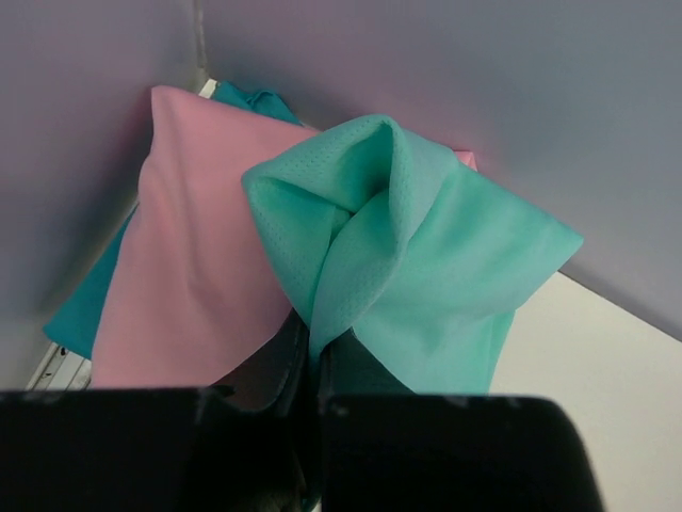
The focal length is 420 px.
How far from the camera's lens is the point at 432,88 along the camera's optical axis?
9.10 inches

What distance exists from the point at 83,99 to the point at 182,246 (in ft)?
0.290

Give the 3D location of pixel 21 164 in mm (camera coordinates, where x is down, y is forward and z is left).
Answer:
(-40, 174, 133)

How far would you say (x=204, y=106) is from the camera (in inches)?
10.18

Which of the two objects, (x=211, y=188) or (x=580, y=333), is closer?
(x=211, y=188)

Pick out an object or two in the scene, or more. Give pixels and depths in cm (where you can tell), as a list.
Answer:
- teal-green t-shirt [426, 277]
- pink t-shirt [193, 268]: 24.3 cm
- darker teal t-shirt [81, 308]: 27.1 cm

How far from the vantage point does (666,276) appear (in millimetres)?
305

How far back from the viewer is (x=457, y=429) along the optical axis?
0.031 metres

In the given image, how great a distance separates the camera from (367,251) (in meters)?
0.117

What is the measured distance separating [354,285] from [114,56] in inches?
6.88

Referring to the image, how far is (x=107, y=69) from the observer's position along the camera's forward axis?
19.8cm

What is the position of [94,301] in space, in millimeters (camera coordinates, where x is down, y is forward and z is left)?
(27, 274, 161)

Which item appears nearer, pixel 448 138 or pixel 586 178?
pixel 586 178

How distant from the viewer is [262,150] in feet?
0.864

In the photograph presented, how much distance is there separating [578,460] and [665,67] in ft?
0.618

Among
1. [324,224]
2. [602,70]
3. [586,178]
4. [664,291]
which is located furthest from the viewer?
[664,291]

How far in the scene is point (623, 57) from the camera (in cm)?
16.1

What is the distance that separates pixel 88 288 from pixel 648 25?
12.52 inches
